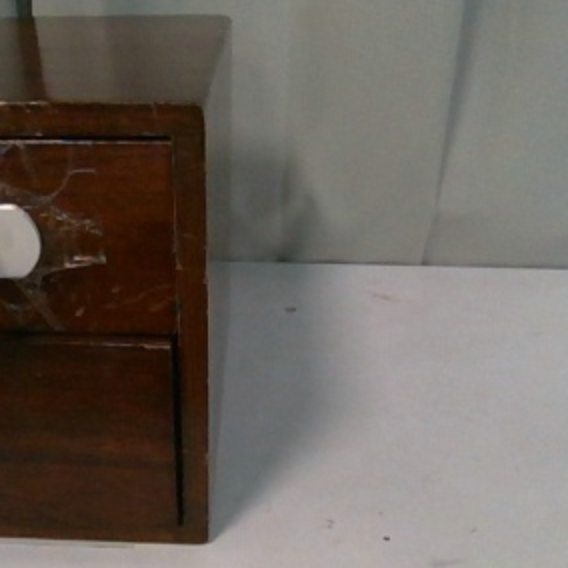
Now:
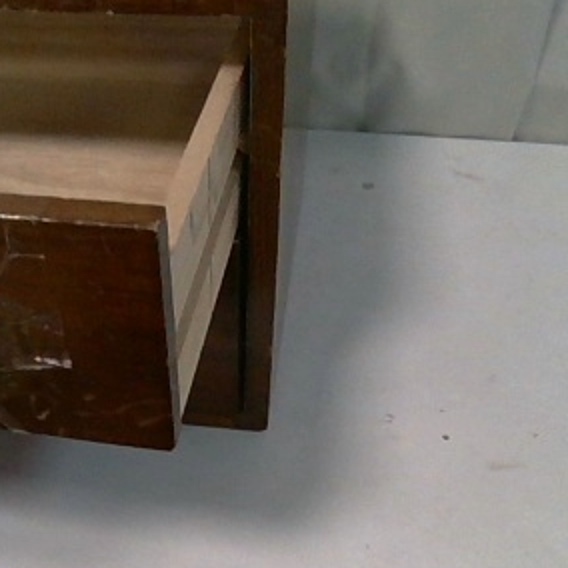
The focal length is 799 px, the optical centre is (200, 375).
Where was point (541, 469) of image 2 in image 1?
[482, 563]
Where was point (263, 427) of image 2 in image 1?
[203, 539]
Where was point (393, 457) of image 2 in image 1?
[336, 561]
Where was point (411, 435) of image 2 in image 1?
[352, 538]
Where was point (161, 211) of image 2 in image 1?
moved
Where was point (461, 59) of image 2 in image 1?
[366, 192]
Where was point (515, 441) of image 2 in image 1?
[454, 537]
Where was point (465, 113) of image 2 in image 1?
[375, 240]
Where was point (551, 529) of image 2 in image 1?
out of view
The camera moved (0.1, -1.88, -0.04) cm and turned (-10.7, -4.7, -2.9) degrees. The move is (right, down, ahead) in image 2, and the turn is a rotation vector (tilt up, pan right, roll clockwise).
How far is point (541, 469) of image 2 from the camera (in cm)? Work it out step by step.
Same point in image 1: (482, 563)
Lens distortion: small
With the camera's turn undone = (482, 563) rotated by (10.7, 4.7, 2.9) degrees = (543, 430)
Parallax in y = 430 − 469 = -39 px
Pixels from centre = 430 − 375 = 55 px
Depth = (focal length × move down − pixels from centre × move ahead) / parallax = (799 × (-1.88) − 55 × (-0.04)) / (-39) = (-1502.12 − (-2.2)) / (-39) = -1499.92 / (-39) = 38.5 cm
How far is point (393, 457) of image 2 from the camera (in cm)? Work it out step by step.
Same point in image 1: (336, 561)
Lens distortion: small
With the camera's turn undone = (336, 561) rotated by (10.7, 4.7, 2.9) degrees = (394, 419)
Parallax in y = 419 − 457 = -38 px
Pixels from centre = 419 − 375 = 44 px
Depth = (focal length × move down − pixels from centre × move ahead) / parallax = (799 × (-1.88) − 44 × (-0.04)) / (-38) = (-1502.12 − (-1.76)) / (-38) = -1500.36 / (-38) = 39.5 cm
